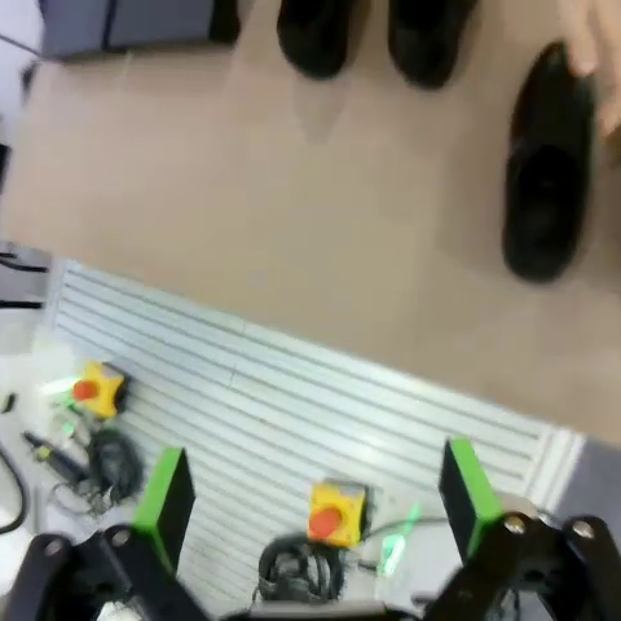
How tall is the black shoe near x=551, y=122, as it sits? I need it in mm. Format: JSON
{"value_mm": 94}

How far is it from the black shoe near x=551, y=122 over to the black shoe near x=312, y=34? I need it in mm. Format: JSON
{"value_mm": 270}

